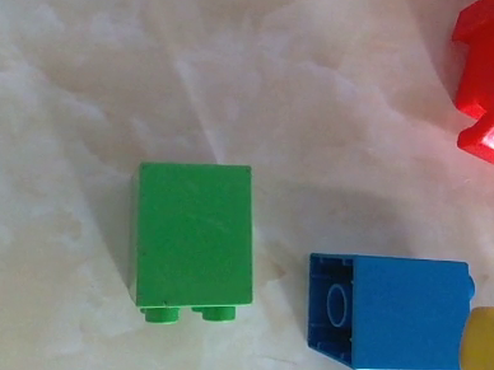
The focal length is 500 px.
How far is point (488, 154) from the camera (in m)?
0.17
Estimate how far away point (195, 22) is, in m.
0.18
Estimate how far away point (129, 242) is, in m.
0.16
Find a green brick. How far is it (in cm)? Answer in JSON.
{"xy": [195, 240], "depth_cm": 13.5}
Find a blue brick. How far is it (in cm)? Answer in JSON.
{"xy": [388, 312], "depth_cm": 14.3}
